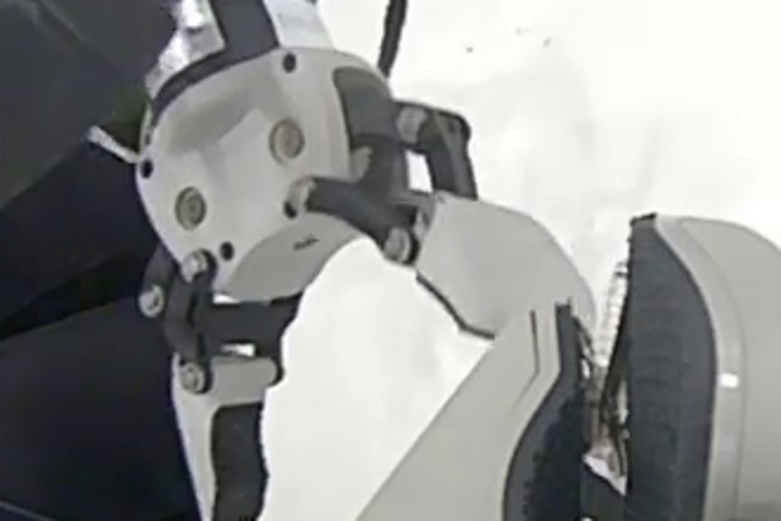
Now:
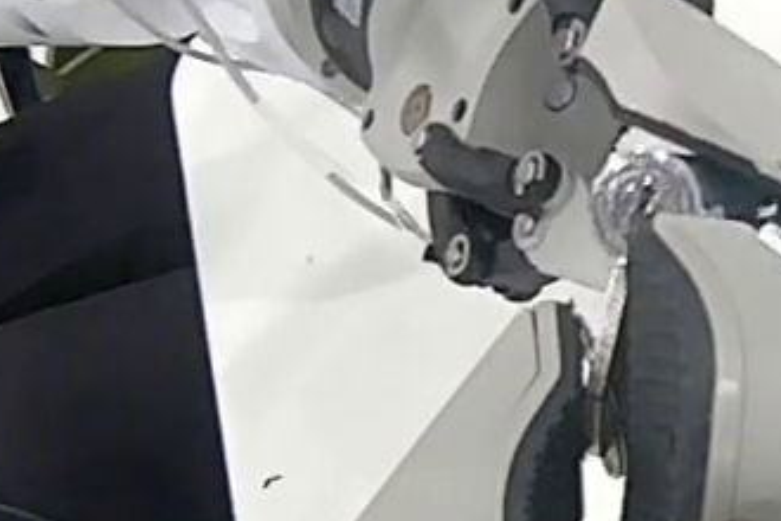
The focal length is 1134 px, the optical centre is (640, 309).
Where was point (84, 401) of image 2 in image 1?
[62, 404]
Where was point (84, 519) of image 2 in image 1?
[60, 512]
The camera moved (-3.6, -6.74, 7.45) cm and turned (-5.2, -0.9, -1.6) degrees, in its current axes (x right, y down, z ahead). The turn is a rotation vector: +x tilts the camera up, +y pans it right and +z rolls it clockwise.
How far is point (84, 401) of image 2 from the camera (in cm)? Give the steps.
Same point in image 1: (62, 404)
Lens distortion: small
Without the rotation = (62, 404) rotated by (5.2, 0.9, 1.6) degrees = (85, 285)
Disparity in y = 285 - 401 = -116 px
Pixels from centre = 285 - 309 = -24 px
Depth = (focal length * move down - pixels from centre * move ahead) / disparity = (1134 * (-6.74) - (-24) * 7.45) / (-116) = (-7643.16 - (-178.8)) / (-116) = -7464.36 / (-116) = 64.3 cm
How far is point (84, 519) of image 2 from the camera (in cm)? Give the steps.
Same point in image 1: (60, 512)
Lens distortion: small
Without the rotation = (60, 512) rotated by (5.2, 0.9, 1.6) degrees = (85, 390)
Disparity in y = 390 - 519 = -129 px
Pixels from centre = 390 - 309 = 81 px
Depth = (focal length * move down - pixels from centre * move ahead) / disparity = (1134 * (-6.74) - 81 * 7.45) / (-129) = (-7643.16 - 603.45) / (-129) = -8246.61 / (-129) = 63.9 cm
